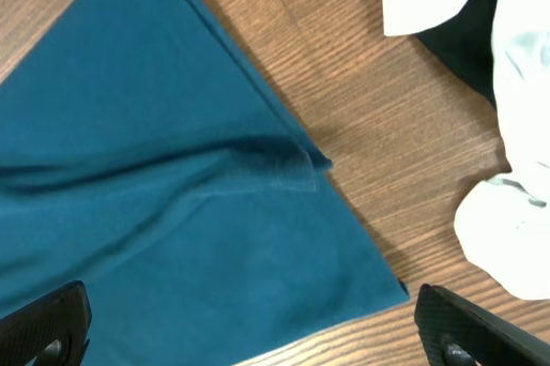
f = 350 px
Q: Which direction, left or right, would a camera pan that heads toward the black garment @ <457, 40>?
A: right
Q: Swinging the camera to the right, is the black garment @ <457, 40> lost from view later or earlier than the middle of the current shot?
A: later
